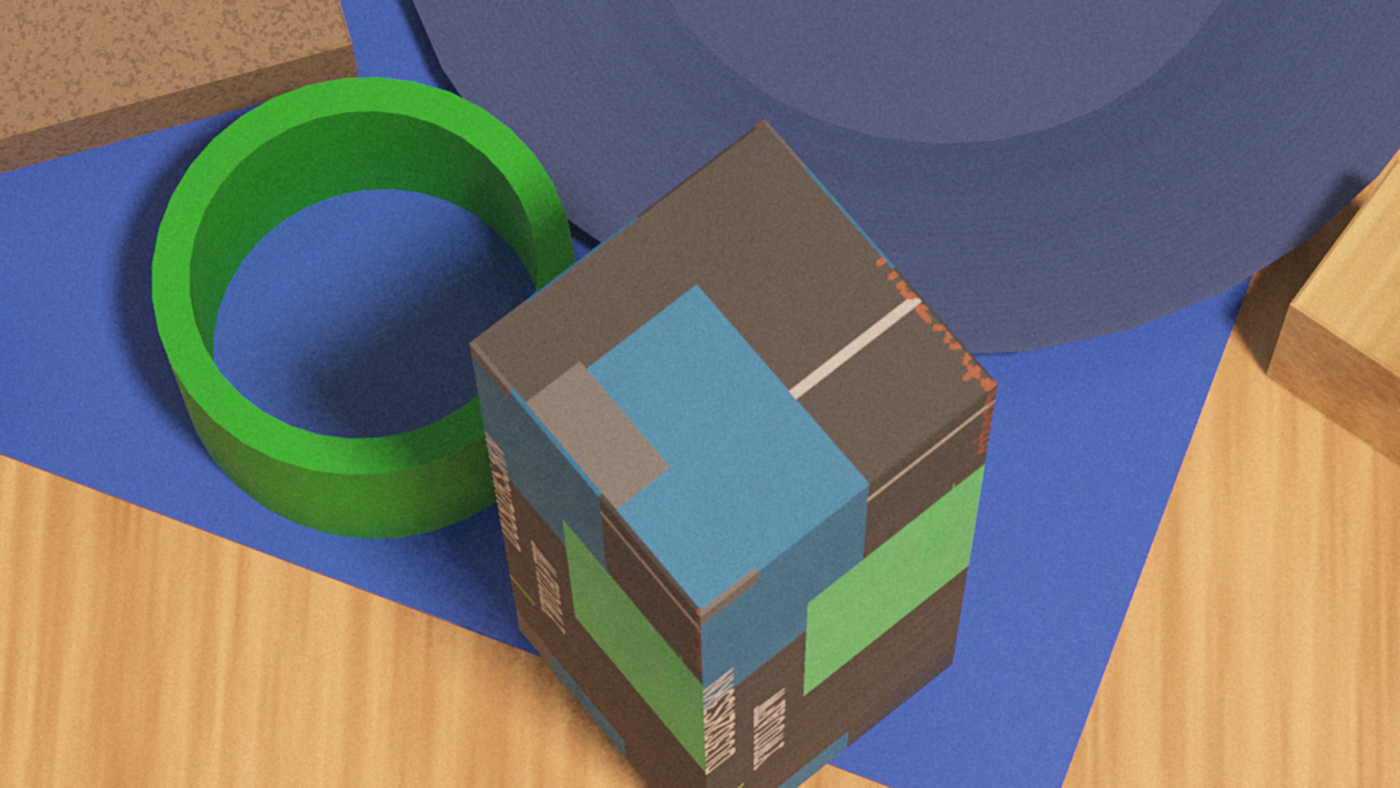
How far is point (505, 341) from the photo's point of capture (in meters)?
0.83

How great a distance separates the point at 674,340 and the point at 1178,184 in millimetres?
238

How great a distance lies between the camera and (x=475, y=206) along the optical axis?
3.429 feet

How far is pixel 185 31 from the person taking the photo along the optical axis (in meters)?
1.04

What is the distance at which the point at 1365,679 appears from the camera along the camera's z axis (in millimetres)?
1017

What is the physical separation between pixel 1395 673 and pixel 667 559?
10.05 inches

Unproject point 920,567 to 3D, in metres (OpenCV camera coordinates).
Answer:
(0.044, 0.035, 0.912)

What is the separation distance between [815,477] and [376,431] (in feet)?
0.75

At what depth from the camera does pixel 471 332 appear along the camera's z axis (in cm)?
104.3

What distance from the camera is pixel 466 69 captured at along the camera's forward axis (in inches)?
41.23

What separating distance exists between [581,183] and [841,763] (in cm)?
14.5

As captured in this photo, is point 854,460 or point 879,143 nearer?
point 854,460

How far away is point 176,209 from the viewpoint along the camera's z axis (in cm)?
100.2

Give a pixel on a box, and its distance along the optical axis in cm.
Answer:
(736, 476), 82.6 cm

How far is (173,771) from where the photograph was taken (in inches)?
39.87

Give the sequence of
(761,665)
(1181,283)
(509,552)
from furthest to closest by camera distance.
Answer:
(1181,283) > (509,552) > (761,665)

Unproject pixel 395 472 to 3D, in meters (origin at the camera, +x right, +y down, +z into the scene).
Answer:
(-0.065, 0.017, 0.983)

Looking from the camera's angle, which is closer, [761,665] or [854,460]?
[854,460]
